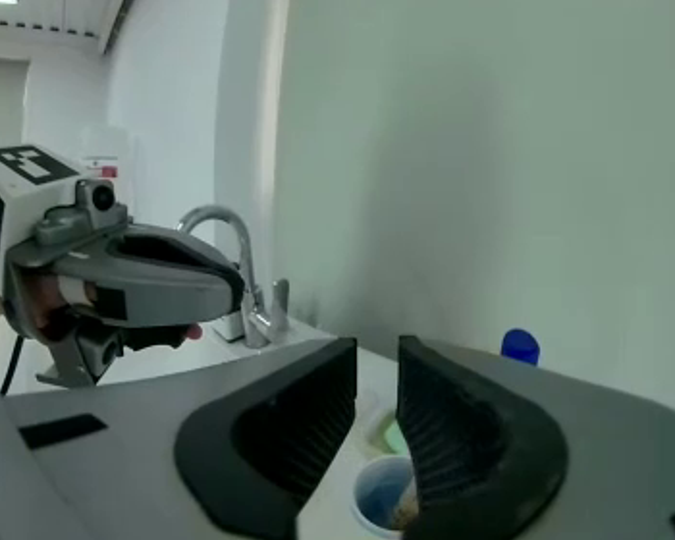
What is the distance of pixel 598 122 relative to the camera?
0.266 meters

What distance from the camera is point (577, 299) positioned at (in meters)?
0.354

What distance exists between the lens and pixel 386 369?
0.455 metres

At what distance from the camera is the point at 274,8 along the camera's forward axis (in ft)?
1.953

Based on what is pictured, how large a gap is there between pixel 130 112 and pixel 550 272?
2.066m

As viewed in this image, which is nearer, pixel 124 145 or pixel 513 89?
pixel 513 89

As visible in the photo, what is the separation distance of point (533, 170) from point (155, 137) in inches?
49.70

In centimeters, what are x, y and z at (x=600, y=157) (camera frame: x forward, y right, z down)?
(28.0, 35.8, -13.3)

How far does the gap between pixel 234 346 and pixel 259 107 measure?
1.893ft

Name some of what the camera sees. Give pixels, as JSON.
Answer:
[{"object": "cup", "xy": [382, 490]}]

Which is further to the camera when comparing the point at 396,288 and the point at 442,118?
the point at 396,288

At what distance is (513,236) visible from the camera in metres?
0.394

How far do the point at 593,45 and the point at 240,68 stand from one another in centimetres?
75.1

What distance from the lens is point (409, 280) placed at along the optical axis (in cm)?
53.8

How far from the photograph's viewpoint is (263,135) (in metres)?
0.714

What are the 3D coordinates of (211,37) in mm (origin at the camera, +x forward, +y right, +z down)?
(581, -357, -577)

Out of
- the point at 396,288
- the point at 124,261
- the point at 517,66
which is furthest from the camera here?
the point at 396,288

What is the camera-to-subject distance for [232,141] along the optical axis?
2.167ft
